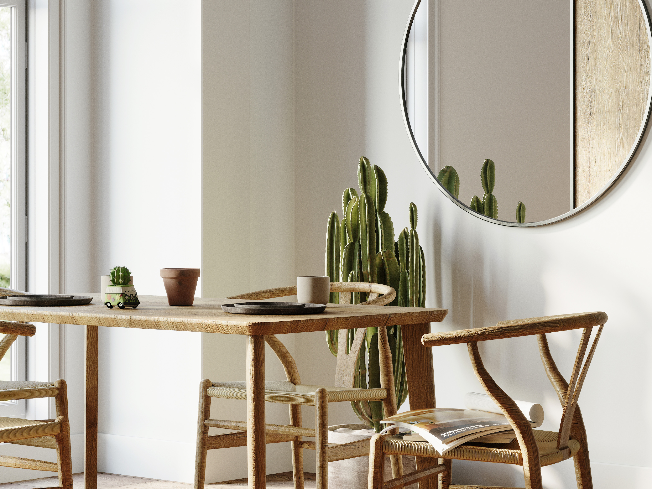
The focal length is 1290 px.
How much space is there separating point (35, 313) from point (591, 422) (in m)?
2.17

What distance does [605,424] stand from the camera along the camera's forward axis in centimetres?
463

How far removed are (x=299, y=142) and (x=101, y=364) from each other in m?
1.25

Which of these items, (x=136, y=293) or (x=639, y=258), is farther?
(x=639, y=258)

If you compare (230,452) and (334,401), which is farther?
(230,452)

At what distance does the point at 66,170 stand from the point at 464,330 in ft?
7.35

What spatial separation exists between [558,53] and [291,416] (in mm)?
1627

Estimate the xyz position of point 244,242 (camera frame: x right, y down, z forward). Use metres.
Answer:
(-0.33, -0.01, 5.23)

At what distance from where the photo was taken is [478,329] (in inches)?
126

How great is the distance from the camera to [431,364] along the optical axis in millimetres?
3504

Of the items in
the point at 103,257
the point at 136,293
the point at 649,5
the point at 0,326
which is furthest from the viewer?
the point at 103,257

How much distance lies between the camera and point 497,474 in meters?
4.89

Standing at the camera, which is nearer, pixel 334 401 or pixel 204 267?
pixel 334 401

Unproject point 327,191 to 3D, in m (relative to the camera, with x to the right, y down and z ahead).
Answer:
(0.01, -0.22, 5.38)

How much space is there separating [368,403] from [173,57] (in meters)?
1.58

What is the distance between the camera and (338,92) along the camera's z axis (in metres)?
5.35

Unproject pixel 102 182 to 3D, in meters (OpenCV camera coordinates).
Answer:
(-0.93, -0.26, 5.37)

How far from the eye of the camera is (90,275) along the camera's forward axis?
5399mm

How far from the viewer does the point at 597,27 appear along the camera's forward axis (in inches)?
181

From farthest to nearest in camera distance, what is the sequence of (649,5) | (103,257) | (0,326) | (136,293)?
(103,257)
(649,5)
(136,293)
(0,326)

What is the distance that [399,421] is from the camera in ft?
10.2

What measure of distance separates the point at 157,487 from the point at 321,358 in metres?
0.88

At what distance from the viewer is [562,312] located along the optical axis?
15.5 ft
